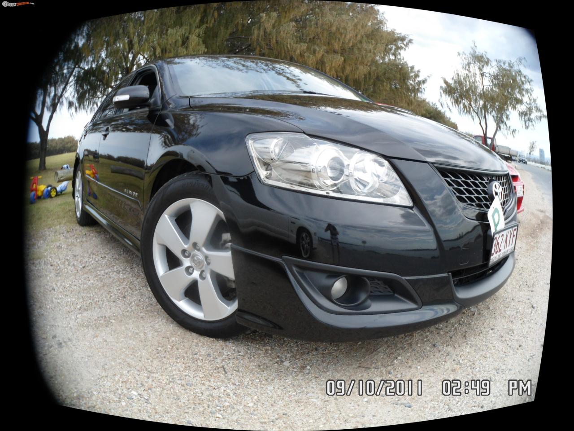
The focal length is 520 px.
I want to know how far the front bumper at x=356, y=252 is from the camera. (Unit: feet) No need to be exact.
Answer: 6
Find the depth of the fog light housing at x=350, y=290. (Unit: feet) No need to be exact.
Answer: 6
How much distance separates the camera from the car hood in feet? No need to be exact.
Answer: 7
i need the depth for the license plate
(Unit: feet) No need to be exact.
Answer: 7
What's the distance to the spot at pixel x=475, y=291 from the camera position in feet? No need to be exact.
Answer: 7
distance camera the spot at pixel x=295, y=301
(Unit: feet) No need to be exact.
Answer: 6
